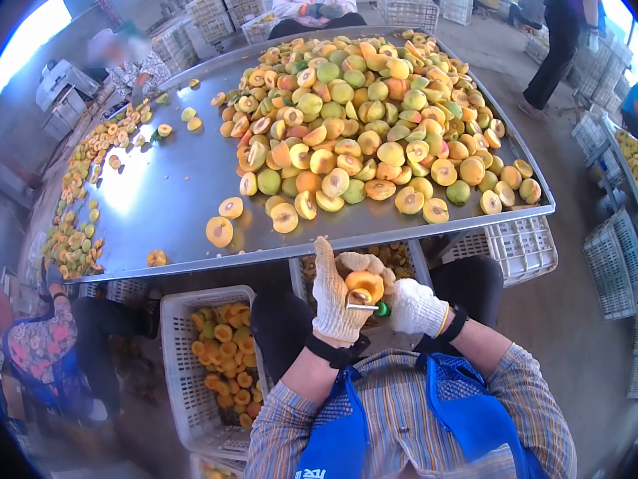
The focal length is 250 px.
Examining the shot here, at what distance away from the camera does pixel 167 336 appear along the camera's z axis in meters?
0.635

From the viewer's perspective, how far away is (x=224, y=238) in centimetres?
54.0

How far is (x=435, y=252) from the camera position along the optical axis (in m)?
0.862

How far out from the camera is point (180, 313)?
0.737 m

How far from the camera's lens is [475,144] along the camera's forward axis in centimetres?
51.9

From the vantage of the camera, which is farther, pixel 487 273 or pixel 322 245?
pixel 487 273

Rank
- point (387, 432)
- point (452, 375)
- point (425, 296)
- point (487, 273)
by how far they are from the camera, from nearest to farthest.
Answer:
1. point (387, 432)
2. point (452, 375)
3. point (425, 296)
4. point (487, 273)

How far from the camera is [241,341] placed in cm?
74.4

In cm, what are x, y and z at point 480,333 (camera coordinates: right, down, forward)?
(24.9, 14.7, 29.9)

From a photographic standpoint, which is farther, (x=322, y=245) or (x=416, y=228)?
(x=416, y=228)

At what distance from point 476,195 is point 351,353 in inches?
19.65

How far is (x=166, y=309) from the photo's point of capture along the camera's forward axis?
0.669 m

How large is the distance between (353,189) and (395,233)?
141 millimetres

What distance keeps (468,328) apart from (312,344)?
0.785 feet

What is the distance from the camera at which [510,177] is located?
0.481m

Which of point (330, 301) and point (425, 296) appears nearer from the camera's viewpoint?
point (330, 301)

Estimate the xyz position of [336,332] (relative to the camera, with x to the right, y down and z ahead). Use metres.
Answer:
(0.023, 0.123, 0.308)

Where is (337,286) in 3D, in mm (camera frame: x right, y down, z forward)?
(24, 62, 319)

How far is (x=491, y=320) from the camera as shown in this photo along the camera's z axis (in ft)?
1.278

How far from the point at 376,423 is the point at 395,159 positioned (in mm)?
499

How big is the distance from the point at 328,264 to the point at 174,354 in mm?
671

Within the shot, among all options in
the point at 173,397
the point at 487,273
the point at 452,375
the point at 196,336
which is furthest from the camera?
the point at 196,336

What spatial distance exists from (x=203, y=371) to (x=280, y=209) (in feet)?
2.325
